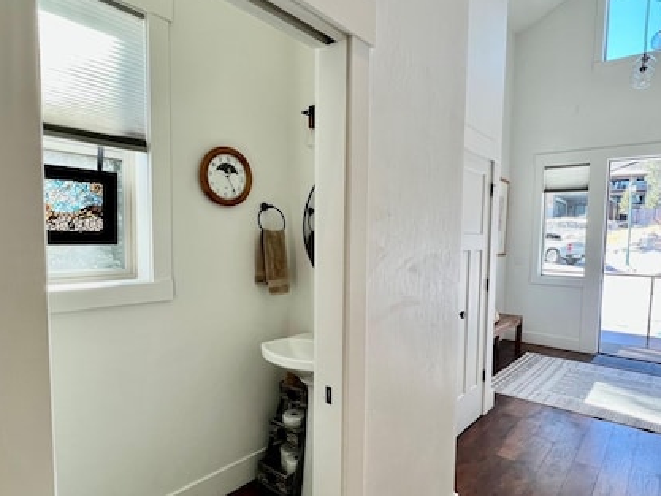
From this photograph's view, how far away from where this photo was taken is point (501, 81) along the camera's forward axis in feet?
10.5

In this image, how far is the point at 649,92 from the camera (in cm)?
424

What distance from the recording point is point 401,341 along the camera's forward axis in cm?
153

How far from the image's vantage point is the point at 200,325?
2.12 meters

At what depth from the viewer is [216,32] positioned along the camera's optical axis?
2.15 m

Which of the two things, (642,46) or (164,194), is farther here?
(642,46)

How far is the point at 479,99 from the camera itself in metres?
2.88

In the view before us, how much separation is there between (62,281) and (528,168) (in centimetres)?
505

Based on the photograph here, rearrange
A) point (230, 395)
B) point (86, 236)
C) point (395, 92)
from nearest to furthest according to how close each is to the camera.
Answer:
point (395, 92) < point (86, 236) < point (230, 395)

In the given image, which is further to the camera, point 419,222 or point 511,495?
point 511,495

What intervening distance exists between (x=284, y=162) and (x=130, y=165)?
79cm

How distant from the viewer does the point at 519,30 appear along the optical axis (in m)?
5.10

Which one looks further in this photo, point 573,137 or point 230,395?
point 573,137

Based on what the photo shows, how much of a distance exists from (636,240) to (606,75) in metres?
2.02

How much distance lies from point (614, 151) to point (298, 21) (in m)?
4.70

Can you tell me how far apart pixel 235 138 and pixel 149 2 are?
640 mm

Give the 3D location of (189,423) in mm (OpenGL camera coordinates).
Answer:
(-679, -872, -2073)

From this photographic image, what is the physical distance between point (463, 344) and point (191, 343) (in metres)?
1.84

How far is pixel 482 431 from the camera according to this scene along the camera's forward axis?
113 inches

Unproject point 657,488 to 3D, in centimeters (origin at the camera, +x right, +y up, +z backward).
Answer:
(189, -140, -211)

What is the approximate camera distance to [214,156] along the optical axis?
214 centimetres

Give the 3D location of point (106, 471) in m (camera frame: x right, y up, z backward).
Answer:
(-0.93, -0.95, -1.81)

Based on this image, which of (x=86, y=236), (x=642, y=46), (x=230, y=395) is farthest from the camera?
(x=642, y=46)
